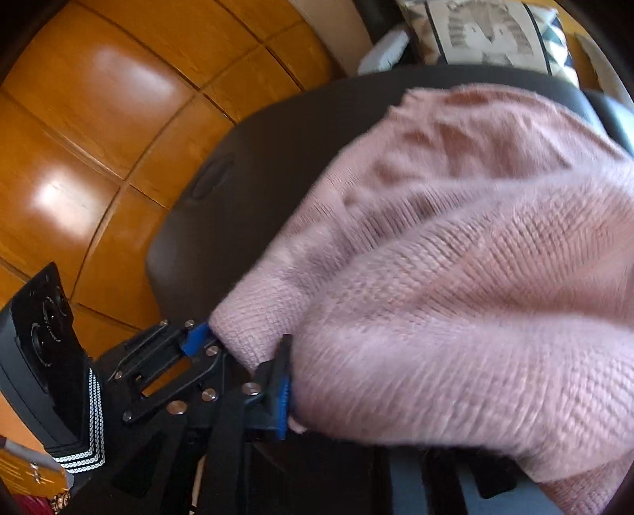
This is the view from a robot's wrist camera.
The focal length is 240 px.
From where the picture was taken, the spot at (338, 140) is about 258 mm away.
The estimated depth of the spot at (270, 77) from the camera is 736 mm.
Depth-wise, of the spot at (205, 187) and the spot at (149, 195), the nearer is the spot at (205, 187).
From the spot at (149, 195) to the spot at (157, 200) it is 31 mm.
